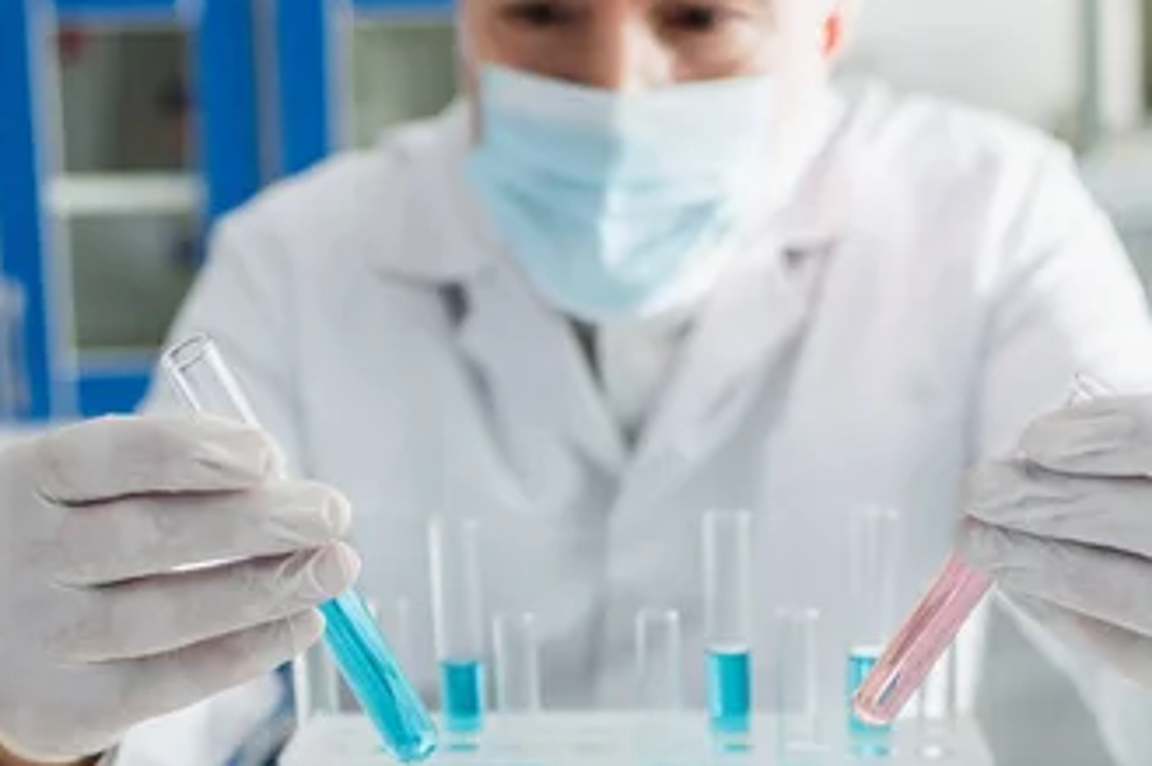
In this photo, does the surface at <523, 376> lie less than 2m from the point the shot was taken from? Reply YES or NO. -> YES.
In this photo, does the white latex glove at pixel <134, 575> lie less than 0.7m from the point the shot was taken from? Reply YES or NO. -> NO.
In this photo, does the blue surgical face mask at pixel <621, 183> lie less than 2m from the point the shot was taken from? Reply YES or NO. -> YES.
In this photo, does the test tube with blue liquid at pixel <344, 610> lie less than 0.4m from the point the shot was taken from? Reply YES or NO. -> NO.
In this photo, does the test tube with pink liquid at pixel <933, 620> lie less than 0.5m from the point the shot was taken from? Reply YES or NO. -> NO.
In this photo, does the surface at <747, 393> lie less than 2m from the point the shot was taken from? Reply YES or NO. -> YES.
